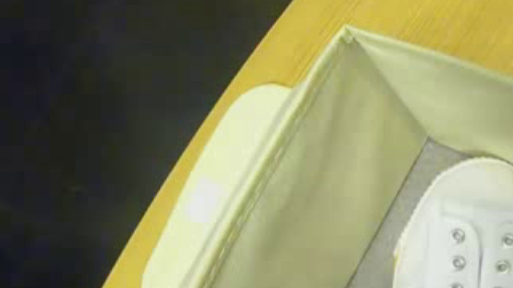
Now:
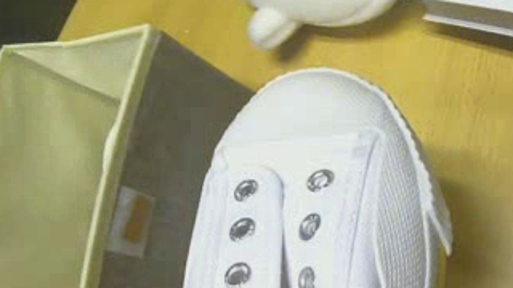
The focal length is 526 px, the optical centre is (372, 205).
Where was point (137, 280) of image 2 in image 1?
out of view
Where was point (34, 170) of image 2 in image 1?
[323, 211]
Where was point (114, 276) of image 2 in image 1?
out of view
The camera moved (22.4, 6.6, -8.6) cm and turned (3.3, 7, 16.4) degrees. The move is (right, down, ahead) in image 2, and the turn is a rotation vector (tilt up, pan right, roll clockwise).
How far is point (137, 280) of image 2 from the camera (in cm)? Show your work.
Match in image 1: out of view, so can't triangulate
Depth by eye ~ 28.6 cm
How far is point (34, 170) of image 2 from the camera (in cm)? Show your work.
Match in image 1: (323, 211)
Lens distortion: too large to triangulate
Depth by eye ~ 37.4 cm
